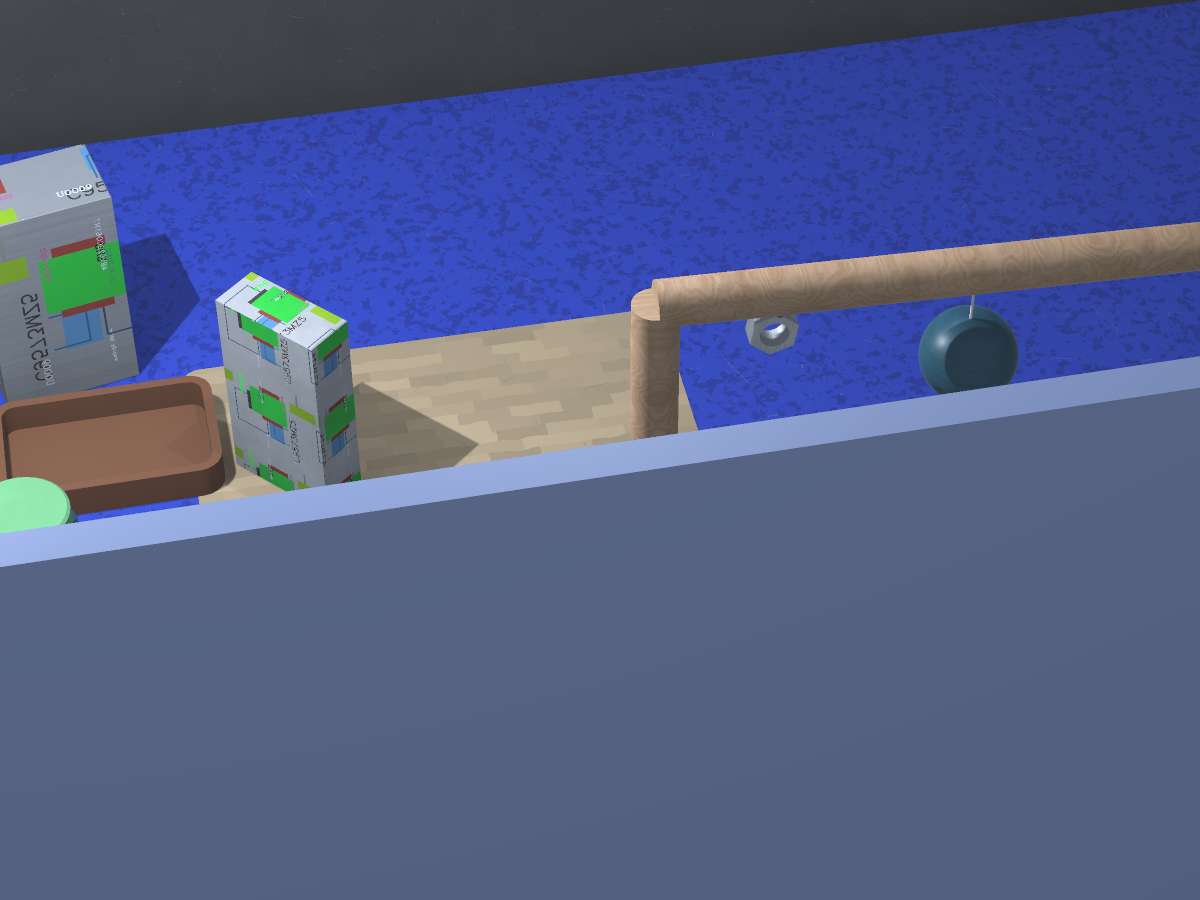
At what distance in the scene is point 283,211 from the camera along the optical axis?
2268 millimetres

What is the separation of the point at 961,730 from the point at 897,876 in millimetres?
115

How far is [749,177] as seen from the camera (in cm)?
229.7

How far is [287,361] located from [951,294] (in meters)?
0.548

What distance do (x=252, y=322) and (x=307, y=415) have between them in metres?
0.076

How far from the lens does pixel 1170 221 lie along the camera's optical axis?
225.5cm

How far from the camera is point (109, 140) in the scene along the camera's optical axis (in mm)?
2352

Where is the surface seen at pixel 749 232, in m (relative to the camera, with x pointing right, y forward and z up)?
(0.118, 2.247, 0.171)

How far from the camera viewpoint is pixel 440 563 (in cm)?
126.7

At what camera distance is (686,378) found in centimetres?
212.5

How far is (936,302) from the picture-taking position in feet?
7.172

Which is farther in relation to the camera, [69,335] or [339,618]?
[69,335]

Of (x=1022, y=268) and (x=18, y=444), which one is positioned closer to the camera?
(x=1022, y=268)

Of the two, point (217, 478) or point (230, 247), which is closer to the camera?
point (217, 478)

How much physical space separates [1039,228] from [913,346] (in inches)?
6.97

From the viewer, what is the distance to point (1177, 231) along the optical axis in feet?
5.191

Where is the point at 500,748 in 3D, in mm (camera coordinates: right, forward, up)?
(-48, 1363, -143)
